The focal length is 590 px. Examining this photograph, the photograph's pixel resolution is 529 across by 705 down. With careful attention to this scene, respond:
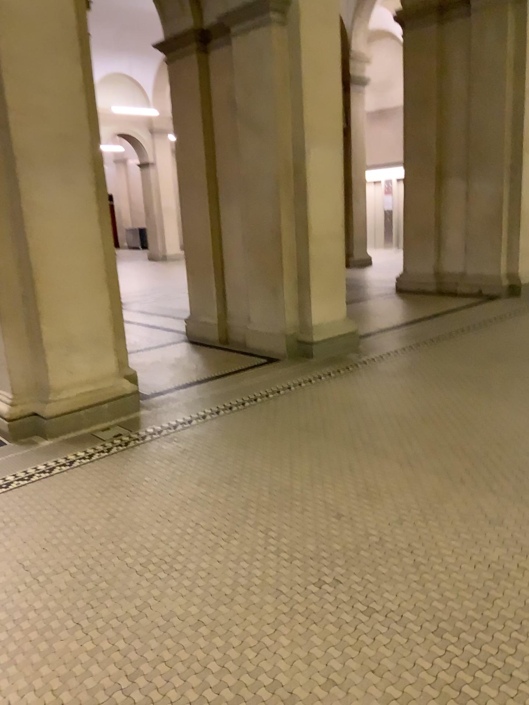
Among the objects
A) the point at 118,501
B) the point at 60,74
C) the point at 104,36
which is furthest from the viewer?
the point at 104,36

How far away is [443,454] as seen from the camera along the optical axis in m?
3.33

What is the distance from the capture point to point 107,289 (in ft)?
14.0

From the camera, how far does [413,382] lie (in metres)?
4.68

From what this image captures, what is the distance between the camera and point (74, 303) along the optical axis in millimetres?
4055

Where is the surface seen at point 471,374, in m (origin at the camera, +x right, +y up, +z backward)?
(1.71, -0.24, -4.81)

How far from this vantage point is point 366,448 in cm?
347

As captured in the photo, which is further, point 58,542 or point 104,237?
point 104,237

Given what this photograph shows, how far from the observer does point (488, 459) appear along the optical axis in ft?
10.6

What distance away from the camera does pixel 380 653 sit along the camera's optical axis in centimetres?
189

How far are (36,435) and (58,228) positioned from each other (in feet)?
4.54

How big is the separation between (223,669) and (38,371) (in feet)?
9.02

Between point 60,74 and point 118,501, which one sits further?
point 60,74

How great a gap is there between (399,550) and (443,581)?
242mm

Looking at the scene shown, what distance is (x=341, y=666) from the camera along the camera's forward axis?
1847 millimetres

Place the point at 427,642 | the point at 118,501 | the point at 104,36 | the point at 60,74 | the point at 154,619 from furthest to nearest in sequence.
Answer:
1. the point at 104,36
2. the point at 60,74
3. the point at 118,501
4. the point at 154,619
5. the point at 427,642

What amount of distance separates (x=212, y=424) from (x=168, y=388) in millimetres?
955

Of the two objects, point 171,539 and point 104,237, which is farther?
point 104,237

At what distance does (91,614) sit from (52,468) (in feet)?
4.79

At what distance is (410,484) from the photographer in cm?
299

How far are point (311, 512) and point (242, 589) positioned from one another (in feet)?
2.09

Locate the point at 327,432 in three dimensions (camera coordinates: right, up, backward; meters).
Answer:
(0.41, -0.56, -3.76)

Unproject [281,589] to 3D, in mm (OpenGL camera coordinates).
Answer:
(67, -930, -2225)
